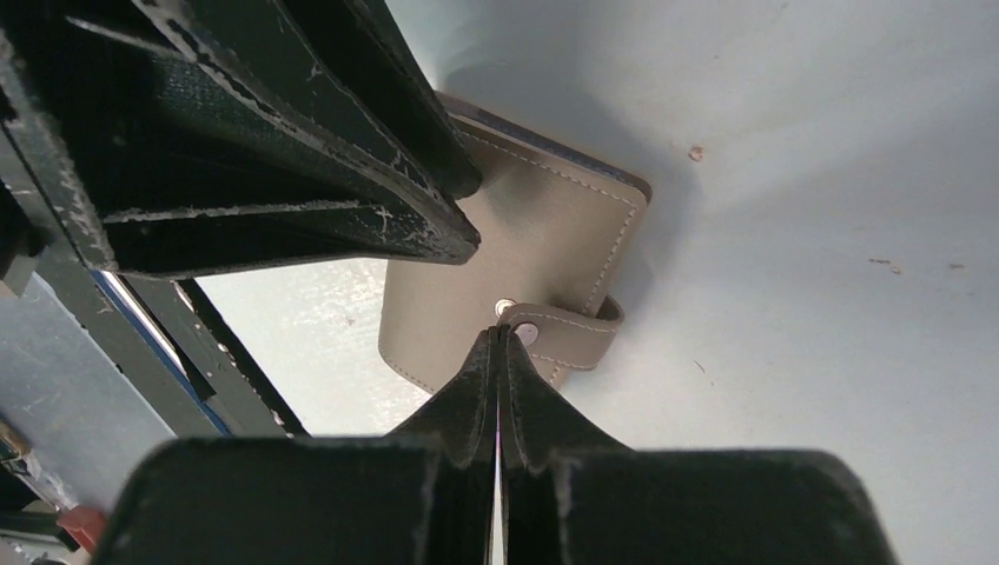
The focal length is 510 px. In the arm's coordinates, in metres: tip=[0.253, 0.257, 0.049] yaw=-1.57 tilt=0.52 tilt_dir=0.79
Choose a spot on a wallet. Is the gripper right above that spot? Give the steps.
Wallet: at (553, 211)
Spot straight below the gripper: (516, 313)
Error right in the picture ~ 0.009 m
Error up in the picture ~ 0.035 m
Picture right, in the arm's axes = (cos(yaw), sin(yaw)) = (cos(-1.57), sin(-1.57)) = (0.001, -1.000)
Picture up, in the arm's axes = (-sin(yaw), cos(yaw)) = (1.000, 0.001)
Move = error right * picture right + error up * picture up = 0.009 * (0.001, -1.000) + 0.035 * (1.000, 0.001) = (0.035, -0.009) m
Target = tip + move = (0.253, 0.257) + (0.035, -0.009) = (0.288, 0.248) m
Distance to move = sqrt(0.035**2 + (-0.009)**2) = 0.036 m
Lined up (within 0.02 m)? 0.036 >= 0.02, so no
